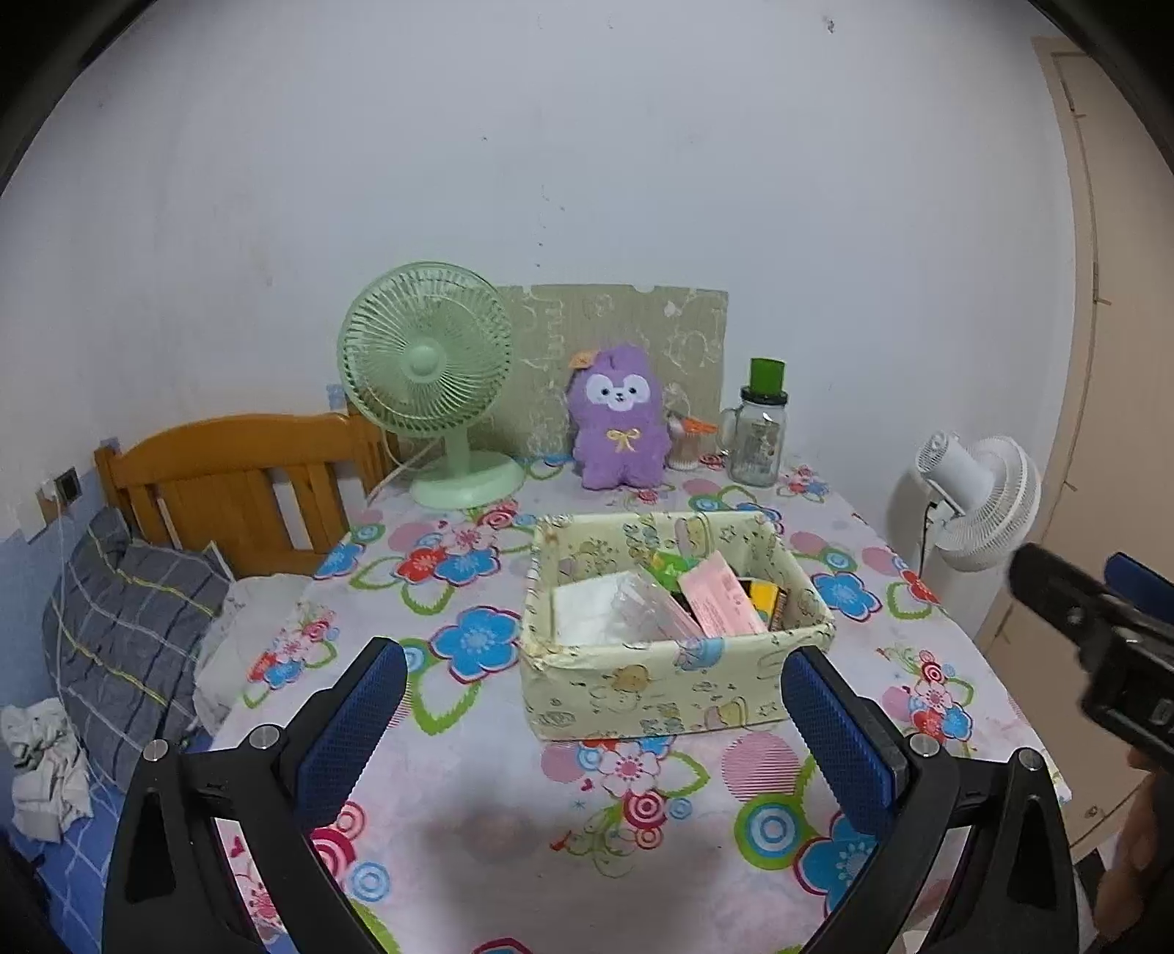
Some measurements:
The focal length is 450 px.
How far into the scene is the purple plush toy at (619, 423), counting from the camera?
Roughly 61.8cm.
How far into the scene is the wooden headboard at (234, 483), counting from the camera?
Roughly 70.7cm.
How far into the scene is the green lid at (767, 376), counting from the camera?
Roughly 58.0cm.
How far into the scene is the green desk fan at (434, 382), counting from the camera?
Roughly 47.3cm.
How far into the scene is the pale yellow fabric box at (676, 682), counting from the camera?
Roughly 25.1cm.
